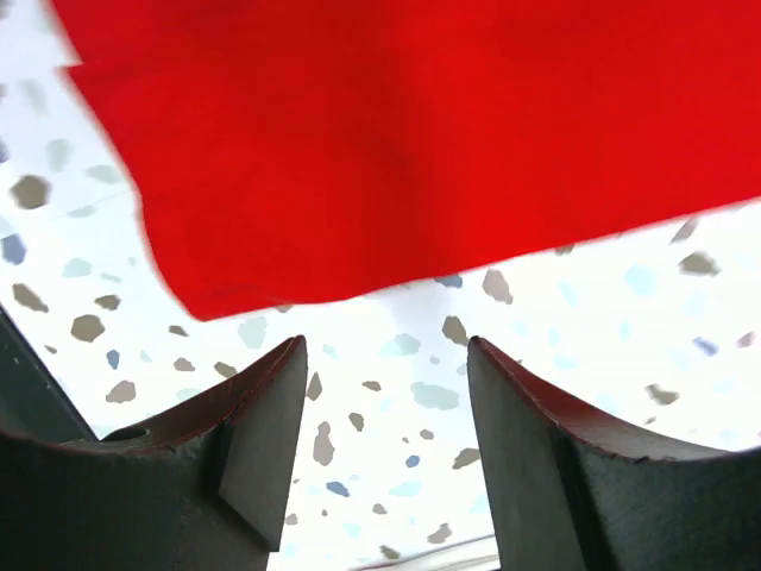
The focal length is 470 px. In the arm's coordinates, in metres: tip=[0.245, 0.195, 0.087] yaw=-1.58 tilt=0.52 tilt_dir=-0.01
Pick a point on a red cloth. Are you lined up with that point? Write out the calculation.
Red cloth: pixel (326, 149)
Spot straight below the gripper: (387, 270)
Offset right in the picture ≈ -0.027 m
Offset up in the picture ≈ 0.057 m
Picture right, in the arm's axes = (cos(yaw), sin(yaw)) = (cos(-1.58), sin(-1.58)) = (-0.009, -1.000)
Picture up, in the arm's axes = (-sin(yaw), cos(yaw)) = (1.000, -0.009)
Move = offset right * picture right + offset up * picture up = -0.027 * (-0.009, -1.000) + 0.057 * (1.000, -0.009) = (0.057, 0.026) m
Target = tip + move = (0.245, 0.195) + (0.057, 0.026) = (0.302, 0.221) m
Distance to move = sqrt(0.057^2 + 0.026^2) = 0.063 m
Lined up (within 0.02 m)? 0.063 >= 0.02, so no
